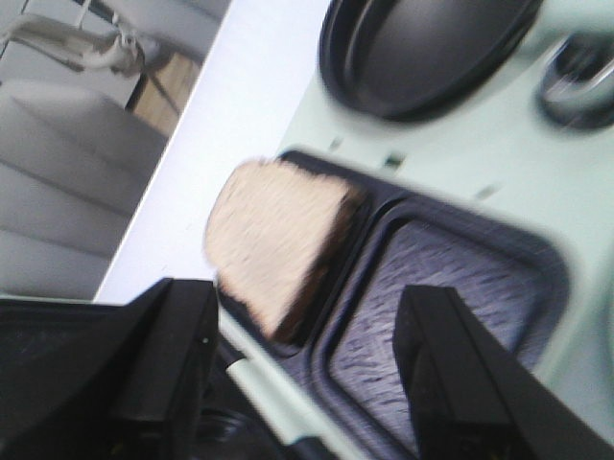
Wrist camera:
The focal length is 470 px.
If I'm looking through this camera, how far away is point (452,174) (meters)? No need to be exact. Roughly 0.27 meters
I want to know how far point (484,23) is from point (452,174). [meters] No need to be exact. Roughly 0.09 meters
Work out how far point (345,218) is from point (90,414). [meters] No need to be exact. Roughly 0.25 meters
